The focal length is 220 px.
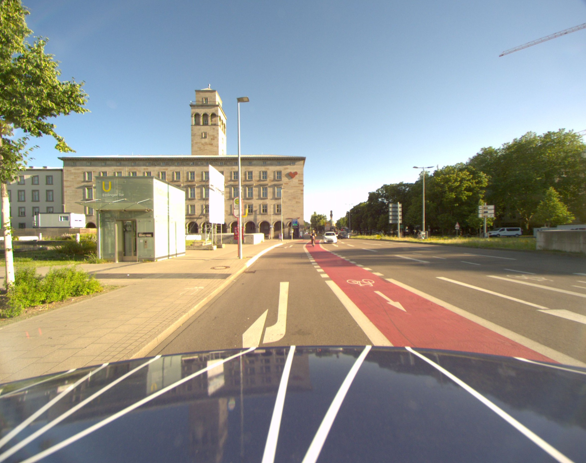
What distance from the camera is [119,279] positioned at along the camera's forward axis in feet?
25.0

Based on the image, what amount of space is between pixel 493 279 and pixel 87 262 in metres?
17.6

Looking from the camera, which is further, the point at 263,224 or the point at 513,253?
the point at 263,224

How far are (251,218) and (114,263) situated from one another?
4500cm

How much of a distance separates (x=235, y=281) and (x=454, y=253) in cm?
1317

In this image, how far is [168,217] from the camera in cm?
1244

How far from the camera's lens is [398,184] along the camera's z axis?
72.4 metres

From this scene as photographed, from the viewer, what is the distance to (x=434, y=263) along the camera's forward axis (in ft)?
33.9

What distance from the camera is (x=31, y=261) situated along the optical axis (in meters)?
11.3

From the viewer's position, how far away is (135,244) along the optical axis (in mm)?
10970

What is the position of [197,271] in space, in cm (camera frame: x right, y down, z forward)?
(-392, 162, 914)

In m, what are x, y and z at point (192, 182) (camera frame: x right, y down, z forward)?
(-24.71, -12.14, 55.45)

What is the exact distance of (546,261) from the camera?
393 inches

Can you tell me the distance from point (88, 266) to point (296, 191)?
157 ft

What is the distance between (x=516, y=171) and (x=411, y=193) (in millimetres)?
23534

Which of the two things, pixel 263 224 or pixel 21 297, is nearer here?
pixel 21 297

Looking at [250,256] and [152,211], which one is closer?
[152,211]

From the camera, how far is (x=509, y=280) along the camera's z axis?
678 centimetres

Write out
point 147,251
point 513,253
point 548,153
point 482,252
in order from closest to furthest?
point 147,251 → point 513,253 → point 482,252 → point 548,153

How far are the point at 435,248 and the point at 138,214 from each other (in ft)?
65.2

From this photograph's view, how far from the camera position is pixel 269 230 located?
5922 cm

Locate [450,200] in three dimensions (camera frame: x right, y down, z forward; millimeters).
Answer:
(35237, -6936, 49995)

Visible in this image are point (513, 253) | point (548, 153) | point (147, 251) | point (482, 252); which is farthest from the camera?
point (548, 153)
